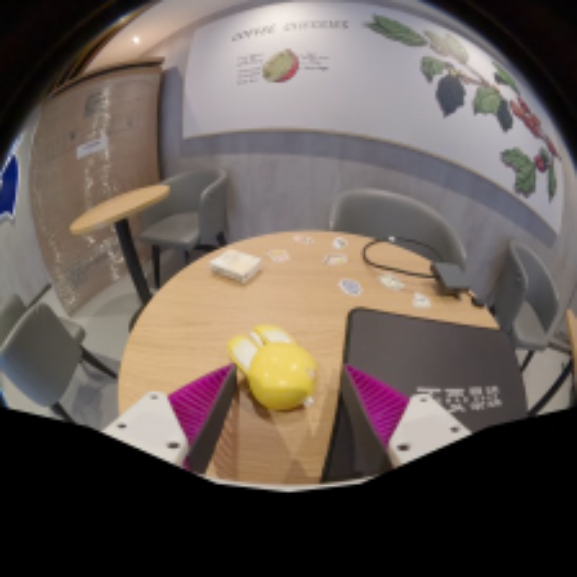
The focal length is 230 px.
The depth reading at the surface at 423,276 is 12 inches.
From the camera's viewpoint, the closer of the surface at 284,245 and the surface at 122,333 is the surface at 284,245.
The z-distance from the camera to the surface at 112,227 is 54 inches.
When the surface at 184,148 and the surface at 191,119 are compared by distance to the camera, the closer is the surface at 191,119.
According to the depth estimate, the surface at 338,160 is 44 inches from the camera.
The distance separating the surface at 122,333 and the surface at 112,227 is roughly 35 inches.
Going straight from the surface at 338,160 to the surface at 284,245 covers 39 inches.
